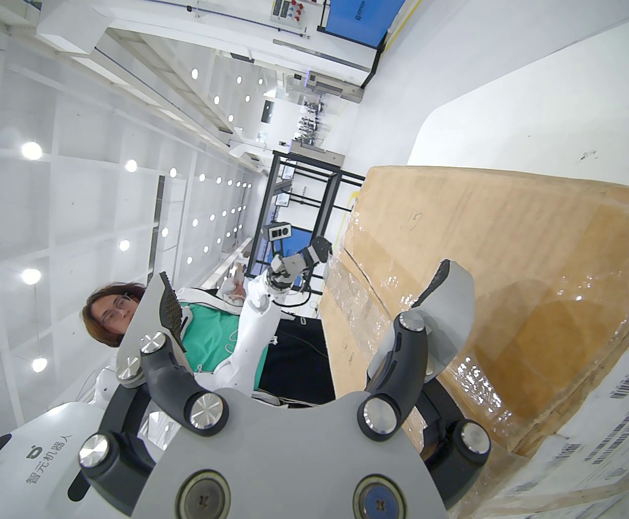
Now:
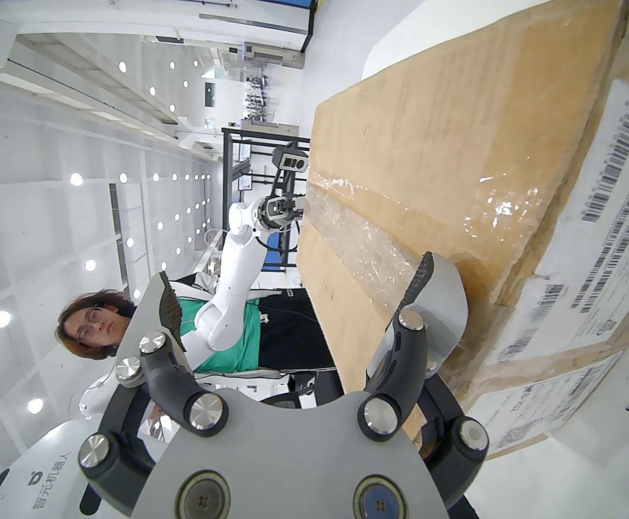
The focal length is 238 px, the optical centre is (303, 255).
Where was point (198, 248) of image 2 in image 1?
[225, 250]
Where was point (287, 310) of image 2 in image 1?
[297, 337]
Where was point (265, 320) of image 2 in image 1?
[274, 342]
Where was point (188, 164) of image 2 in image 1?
[234, 171]
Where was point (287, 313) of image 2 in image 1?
[297, 340]
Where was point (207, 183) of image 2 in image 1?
[247, 191]
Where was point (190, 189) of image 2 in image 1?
[230, 194]
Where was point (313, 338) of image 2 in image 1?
[317, 370]
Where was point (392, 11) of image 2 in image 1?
[455, 64]
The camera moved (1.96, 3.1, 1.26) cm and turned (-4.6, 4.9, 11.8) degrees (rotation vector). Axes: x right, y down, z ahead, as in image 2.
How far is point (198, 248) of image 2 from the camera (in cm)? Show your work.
Same point in image 1: (225, 250)
Lens distortion: small
With the camera's turn undone = (225, 250) rotated by (4.6, -4.9, -11.8) degrees = (200, 249)
Parallax in x = 200 - 198 = 2 px, too small to triangulate
Depth by eye ≈ 639.2 cm
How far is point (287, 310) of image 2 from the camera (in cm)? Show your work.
Same point in image 1: (297, 337)
Lens distortion: small
With the camera's turn undone = (297, 337) rotated by (4.6, -4.9, -11.8) degrees = (292, 318)
Parallax in y = 318 - 310 = 8 px, too small to triangulate
Depth by eye ≈ 104.4 cm
